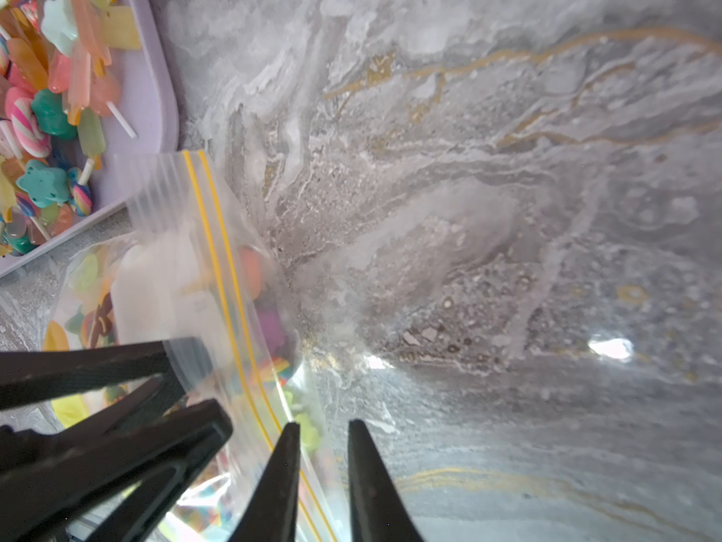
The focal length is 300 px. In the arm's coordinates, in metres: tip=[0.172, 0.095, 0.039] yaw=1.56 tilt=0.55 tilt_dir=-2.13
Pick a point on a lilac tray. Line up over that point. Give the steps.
Lilac tray: at (146, 104)
Spot straight below the gripper: (360, 384)
Offset right in the picture ≈ -0.110 m
Offset up in the picture ≈ 0.112 m
Picture right, in the arm's axes = (cos(yaw), sin(yaw)) = (cos(1.56), sin(1.56)) = (0.011, 1.000)
Picture up, in the arm's axes = (-sin(yaw), cos(yaw)) = (-1.000, 0.011)
Move = offset right * picture right + offset up * picture up = -0.110 * (0.011, 1.000) + 0.112 * (-1.000, 0.011) = (-0.113, -0.109) m
Target = tip + move = (0.172, 0.095) + (-0.113, -0.109) = (0.059, -0.014) m
Distance to move = sqrt((-0.113)^2 + (-0.109)^2) = 0.157 m
Lined up before moving (within 0.02 m)? 0.157 >= 0.02, so no
